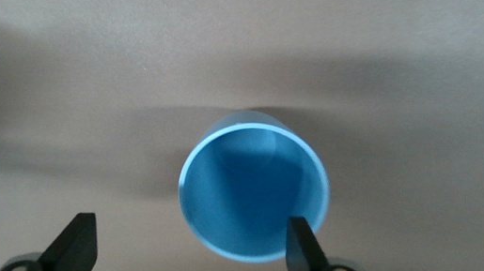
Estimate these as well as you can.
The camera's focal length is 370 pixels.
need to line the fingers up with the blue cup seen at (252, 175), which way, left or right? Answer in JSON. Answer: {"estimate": "right"}
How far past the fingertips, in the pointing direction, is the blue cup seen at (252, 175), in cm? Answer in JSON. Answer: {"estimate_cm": 13.0}
